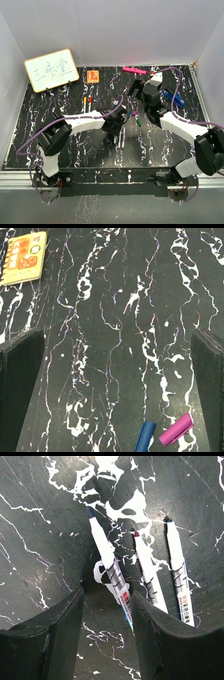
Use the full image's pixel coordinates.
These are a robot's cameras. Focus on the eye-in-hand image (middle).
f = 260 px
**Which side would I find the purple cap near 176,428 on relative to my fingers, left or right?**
Looks like right.

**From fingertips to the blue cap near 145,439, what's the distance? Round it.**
0.19 m, roughly.

